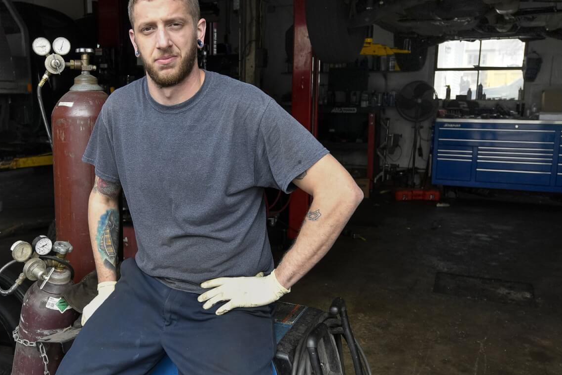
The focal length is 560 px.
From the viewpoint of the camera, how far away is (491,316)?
3308 mm

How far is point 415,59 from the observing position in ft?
24.5

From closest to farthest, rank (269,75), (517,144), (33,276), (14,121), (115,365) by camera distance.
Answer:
1. (115,365)
2. (33,276)
3. (14,121)
4. (517,144)
5. (269,75)

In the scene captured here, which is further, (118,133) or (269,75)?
(269,75)

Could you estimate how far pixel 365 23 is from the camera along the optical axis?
11.7 ft

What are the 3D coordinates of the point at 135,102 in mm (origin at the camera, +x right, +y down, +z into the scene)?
(-398, -233, 1482)

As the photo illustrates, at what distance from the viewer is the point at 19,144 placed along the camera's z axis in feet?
14.9

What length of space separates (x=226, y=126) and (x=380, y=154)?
631 cm

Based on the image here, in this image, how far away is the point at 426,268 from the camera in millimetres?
4126

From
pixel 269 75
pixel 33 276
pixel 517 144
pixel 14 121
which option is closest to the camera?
pixel 33 276

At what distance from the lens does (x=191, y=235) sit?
4.59ft

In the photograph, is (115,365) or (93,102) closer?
(115,365)

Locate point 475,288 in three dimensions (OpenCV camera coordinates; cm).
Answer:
(122, 64, 373)

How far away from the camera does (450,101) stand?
287 inches

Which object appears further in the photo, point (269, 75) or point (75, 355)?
point (269, 75)

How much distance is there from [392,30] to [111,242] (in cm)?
381

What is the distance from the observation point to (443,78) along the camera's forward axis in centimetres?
770

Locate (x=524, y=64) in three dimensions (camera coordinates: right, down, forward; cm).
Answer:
(290, -149, 717)

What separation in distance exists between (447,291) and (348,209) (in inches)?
100

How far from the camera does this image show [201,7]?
7.43m

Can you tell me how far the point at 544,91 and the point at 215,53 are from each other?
413 centimetres

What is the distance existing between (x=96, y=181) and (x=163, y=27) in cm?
52

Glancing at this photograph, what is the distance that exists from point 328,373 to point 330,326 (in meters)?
0.14
